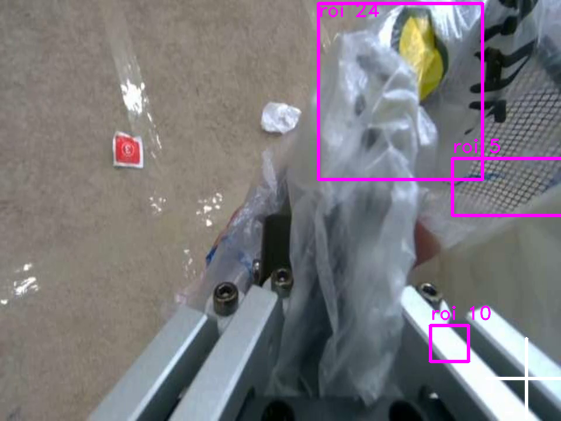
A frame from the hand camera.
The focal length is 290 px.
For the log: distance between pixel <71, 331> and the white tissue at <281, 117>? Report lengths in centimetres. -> 48.2
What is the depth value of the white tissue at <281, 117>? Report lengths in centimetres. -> 65.2
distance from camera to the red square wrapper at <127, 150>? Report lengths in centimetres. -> 50.2
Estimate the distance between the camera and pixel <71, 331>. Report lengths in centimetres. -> 39.4
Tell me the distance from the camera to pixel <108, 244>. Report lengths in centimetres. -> 44.7
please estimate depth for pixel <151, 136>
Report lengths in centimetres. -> 53.0
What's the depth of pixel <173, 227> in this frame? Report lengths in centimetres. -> 49.6
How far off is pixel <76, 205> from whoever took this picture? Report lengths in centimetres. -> 44.6
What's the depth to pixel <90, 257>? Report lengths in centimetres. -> 43.2
